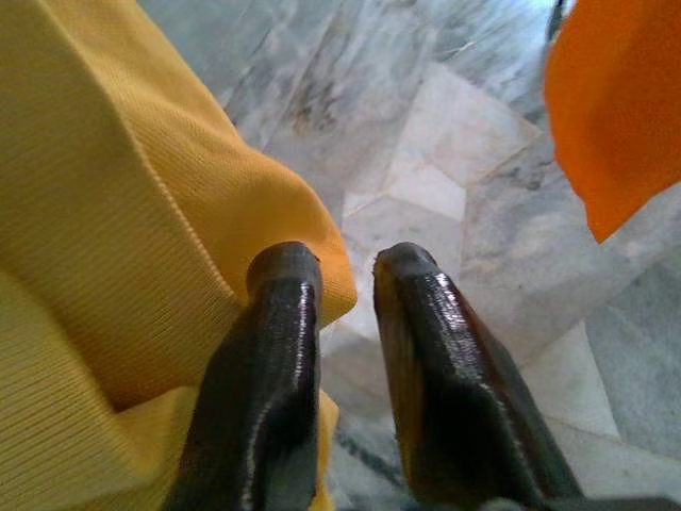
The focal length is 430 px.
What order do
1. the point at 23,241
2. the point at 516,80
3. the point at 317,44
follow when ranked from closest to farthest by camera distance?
the point at 23,241 < the point at 516,80 < the point at 317,44

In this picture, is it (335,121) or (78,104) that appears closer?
(78,104)

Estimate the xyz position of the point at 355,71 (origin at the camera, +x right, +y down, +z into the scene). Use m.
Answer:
(0.037, -0.433, 1.031)

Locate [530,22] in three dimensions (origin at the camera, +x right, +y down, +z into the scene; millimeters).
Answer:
(441, -530, 986)

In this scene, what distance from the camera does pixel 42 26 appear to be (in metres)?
0.079

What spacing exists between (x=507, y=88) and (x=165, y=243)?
98.5cm

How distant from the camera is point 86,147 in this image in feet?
0.259

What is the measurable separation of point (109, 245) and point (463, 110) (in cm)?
94.0

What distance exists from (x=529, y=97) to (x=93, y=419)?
1.000 metres

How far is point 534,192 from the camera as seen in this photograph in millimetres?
804

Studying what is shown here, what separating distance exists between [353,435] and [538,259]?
435mm

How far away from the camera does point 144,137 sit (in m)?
0.093

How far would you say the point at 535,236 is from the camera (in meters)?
0.765

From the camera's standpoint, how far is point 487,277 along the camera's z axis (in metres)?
0.752

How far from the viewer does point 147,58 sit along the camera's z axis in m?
0.111

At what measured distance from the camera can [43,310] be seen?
0.246ft

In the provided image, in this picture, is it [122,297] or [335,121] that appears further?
[335,121]

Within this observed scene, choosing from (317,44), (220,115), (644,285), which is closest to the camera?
(220,115)

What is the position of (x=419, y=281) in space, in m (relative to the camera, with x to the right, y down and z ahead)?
(0.014, 0.005, 0.075)

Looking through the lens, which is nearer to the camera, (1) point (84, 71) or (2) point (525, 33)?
(1) point (84, 71)

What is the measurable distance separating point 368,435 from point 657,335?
47.0cm

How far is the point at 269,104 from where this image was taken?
1041mm

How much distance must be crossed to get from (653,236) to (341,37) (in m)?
0.837
